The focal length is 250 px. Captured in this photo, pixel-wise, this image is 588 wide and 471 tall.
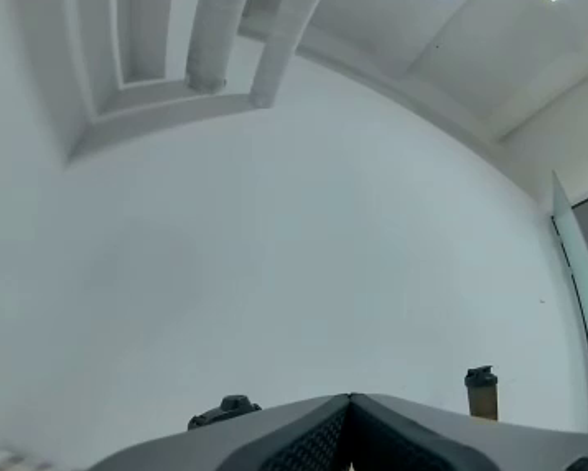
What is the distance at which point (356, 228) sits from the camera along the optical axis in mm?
772

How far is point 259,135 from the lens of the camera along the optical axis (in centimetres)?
82.1

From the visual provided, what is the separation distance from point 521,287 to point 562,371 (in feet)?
2.272

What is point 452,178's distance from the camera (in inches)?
43.52

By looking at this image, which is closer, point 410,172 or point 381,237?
point 381,237

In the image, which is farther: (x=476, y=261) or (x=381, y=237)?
(x=476, y=261)

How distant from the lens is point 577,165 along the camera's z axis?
1.370 metres

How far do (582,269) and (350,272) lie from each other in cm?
204.9

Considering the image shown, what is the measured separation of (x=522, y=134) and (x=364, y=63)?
1932mm

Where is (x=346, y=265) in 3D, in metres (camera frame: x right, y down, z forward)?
(0.151, 0.088, 0.703)

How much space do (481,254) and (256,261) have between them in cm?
100.1

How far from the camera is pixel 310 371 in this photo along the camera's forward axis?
54.7 cm

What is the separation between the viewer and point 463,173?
3.855 ft

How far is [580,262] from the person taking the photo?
111.3 cm

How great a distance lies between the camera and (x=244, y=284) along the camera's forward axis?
1.979 ft

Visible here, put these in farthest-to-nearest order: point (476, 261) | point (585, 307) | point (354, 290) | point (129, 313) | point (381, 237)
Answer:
point (585, 307), point (476, 261), point (381, 237), point (354, 290), point (129, 313)

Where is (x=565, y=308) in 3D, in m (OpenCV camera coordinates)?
(1.919, 0.485, 1.062)

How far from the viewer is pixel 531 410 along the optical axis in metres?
0.634

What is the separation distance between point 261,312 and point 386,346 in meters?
0.364

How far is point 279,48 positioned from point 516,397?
161.0 cm

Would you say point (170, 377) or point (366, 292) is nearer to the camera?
point (170, 377)

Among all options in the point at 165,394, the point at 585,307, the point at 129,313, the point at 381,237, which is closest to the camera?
the point at 165,394

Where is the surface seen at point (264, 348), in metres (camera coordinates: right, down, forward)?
(-0.076, 0.257, 0.546)
